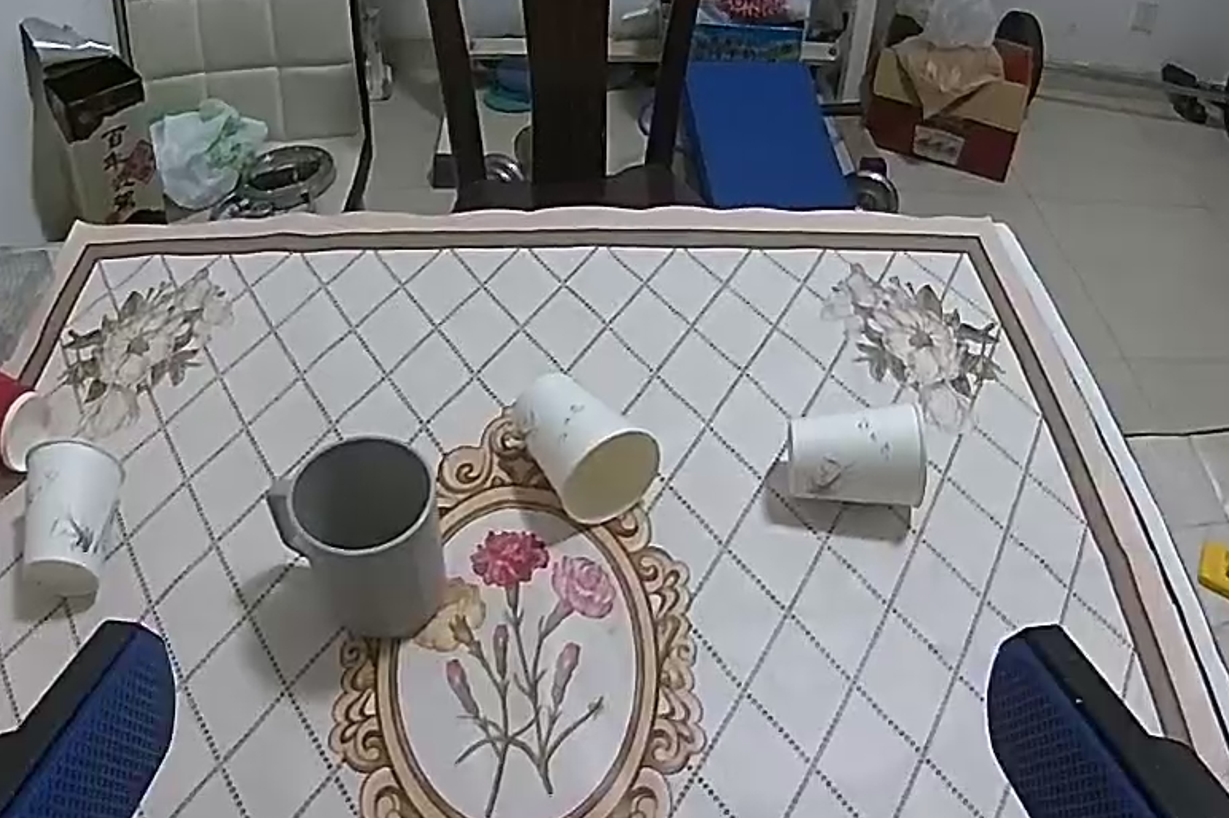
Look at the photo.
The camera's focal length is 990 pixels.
Report the point-to-point distance between the grey mug at pixel 360,508 and the white paper cup at pixel 589,451. -> 143mm
Along whichever side is longest, how long is the grey mug? -> 118mm
From the camera, how far is the white paper cup at pixel 589,451? -> 601mm
